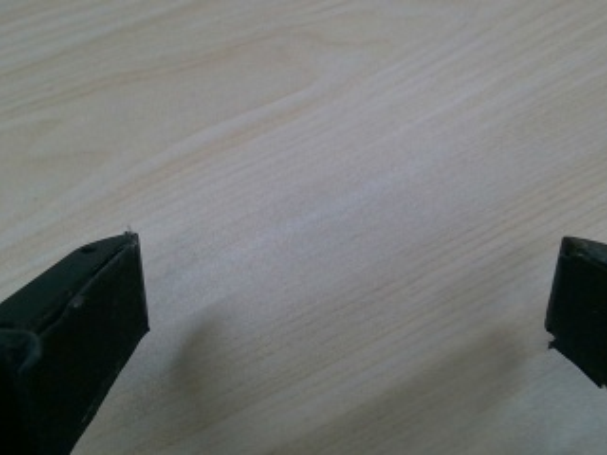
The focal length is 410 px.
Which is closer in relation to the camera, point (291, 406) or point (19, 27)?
point (291, 406)

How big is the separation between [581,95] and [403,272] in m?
0.087

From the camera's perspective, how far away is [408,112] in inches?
5.29

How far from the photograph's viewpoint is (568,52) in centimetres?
14.1

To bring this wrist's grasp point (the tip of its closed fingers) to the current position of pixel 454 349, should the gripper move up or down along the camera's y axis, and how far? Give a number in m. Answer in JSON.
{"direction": "down", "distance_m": 0.024}

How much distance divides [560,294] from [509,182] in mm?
48

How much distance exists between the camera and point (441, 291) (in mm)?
111

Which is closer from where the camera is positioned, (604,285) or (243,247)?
(604,285)

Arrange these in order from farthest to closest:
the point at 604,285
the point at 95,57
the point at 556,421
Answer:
the point at 95,57 > the point at 556,421 > the point at 604,285

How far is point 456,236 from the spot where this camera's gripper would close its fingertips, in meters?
0.033

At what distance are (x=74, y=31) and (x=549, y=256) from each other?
18.3cm

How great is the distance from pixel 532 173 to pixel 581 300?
56 mm

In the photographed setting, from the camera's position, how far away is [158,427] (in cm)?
10.1

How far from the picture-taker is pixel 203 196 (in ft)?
0.414

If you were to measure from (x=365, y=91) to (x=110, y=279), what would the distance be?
0.331ft

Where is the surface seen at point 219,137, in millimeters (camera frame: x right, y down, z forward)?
(-27, -29, 135)

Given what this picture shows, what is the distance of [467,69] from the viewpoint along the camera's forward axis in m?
0.140

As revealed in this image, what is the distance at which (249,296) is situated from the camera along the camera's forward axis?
0.113 meters

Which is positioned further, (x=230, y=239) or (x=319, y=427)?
(x=230, y=239)

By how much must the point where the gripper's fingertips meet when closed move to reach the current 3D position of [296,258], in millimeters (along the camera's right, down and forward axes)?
(-13, 1, 3)

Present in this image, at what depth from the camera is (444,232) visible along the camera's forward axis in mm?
117

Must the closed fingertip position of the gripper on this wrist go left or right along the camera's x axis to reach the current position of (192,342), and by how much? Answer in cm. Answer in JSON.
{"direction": "left", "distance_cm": 4.0}

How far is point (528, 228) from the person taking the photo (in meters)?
0.116

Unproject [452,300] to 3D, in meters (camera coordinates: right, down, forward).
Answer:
(0.040, 0.020, 0.109)

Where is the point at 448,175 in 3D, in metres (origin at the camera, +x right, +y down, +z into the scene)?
(0.044, -0.016, 0.124)

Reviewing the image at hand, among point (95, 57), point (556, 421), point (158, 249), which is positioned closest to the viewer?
point (556, 421)
